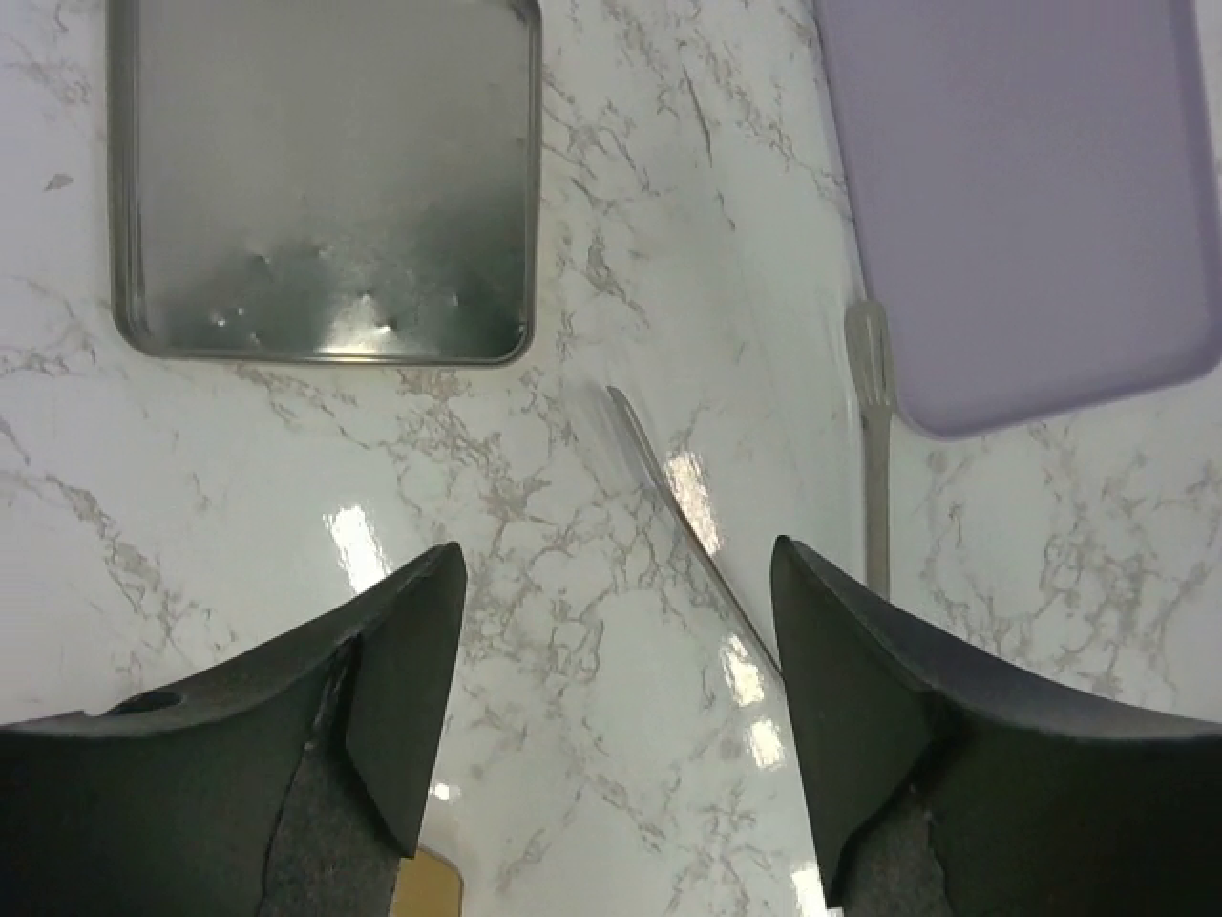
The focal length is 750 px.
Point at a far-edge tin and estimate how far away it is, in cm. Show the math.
Pixel: (327, 172)
Edges: (109, 183), (539, 183)
Apparent size = 539 - 109 = 430 px
Actual size ~ 19.2 cm
Depth = focal length * actual size / apparent size = 750 * 19.2 / 430 = 33.5 cm
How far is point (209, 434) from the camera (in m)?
0.344
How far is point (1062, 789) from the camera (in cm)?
5.1
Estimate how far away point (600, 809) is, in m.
0.391
